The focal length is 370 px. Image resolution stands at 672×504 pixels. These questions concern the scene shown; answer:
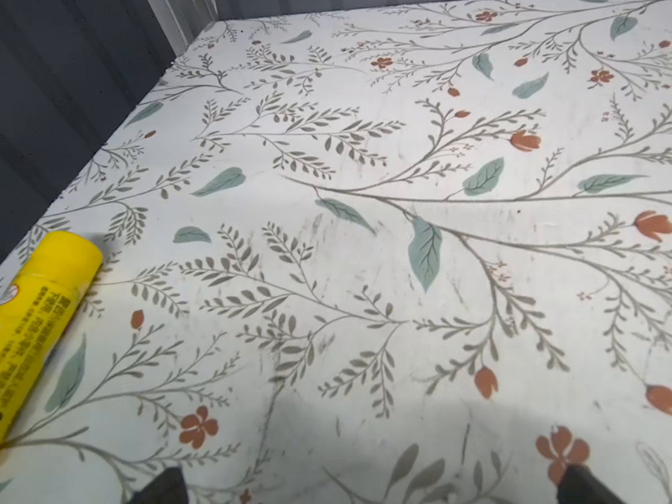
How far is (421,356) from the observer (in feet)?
0.46

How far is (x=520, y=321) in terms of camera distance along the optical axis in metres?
0.14

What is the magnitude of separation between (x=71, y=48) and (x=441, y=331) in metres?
0.35

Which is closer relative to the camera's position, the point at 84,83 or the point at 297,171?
the point at 297,171

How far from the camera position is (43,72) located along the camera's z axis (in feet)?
1.00

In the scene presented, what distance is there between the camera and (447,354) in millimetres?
137

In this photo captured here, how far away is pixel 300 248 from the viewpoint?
0.19m

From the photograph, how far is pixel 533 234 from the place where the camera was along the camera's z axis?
0.16 meters

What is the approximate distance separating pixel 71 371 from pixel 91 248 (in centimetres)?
5.5

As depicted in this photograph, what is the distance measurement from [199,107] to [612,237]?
0.27 meters

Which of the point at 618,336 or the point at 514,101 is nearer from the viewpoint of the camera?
the point at 618,336

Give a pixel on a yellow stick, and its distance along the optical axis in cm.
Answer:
(4,355), 15.7 cm

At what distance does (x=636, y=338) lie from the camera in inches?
4.88

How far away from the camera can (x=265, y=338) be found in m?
0.16

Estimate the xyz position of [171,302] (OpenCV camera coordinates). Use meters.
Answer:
(-0.076, 0.023, 0.183)

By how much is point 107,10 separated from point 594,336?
0.43 m

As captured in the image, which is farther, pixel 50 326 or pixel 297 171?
pixel 297 171

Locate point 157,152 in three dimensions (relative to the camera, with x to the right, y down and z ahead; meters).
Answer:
(-0.116, -0.060, 0.265)
